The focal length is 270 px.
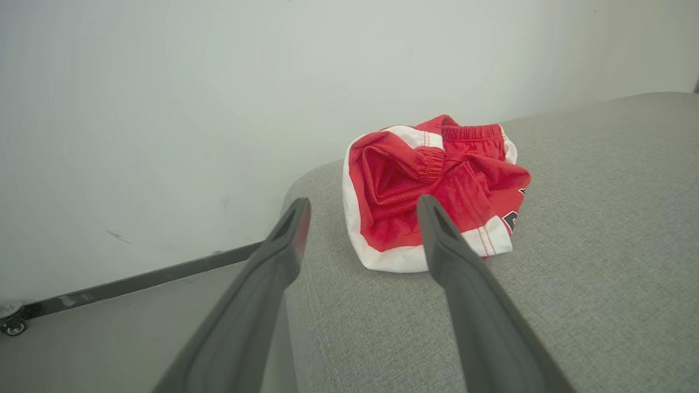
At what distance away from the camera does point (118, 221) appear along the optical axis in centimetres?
68.8

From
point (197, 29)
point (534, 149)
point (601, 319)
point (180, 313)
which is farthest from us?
point (180, 313)

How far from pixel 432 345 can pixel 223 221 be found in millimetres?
720

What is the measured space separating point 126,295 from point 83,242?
19.1 cm

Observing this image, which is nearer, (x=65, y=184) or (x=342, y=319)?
(x=342, y=319)

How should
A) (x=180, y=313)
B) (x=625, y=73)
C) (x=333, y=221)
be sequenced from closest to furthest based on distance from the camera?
(x=333, y=221), (x=180, y=313), (x=625, y=73)

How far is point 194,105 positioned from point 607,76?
1.299 metres

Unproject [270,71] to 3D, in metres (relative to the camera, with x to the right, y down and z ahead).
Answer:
(-0.182, -0.333, 0.613)

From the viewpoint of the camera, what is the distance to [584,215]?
27.5cm

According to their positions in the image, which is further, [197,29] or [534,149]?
[197,29]

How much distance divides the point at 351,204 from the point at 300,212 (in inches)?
6.00

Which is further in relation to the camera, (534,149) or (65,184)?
(65,184)

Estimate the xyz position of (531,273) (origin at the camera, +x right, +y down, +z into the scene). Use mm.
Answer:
(158, 48, 232)

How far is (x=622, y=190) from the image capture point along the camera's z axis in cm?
29.5

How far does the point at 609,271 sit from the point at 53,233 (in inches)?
41.55

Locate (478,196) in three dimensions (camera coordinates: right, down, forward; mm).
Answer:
(114, -19, 237)

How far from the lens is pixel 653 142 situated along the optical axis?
1.207 feet

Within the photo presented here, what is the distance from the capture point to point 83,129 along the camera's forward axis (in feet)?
1.847

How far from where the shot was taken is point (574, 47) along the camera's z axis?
0.795 meters

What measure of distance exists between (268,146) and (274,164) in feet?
0.170

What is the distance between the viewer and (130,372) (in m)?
0.593

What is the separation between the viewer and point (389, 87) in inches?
28.10

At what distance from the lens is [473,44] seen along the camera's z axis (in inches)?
27.83
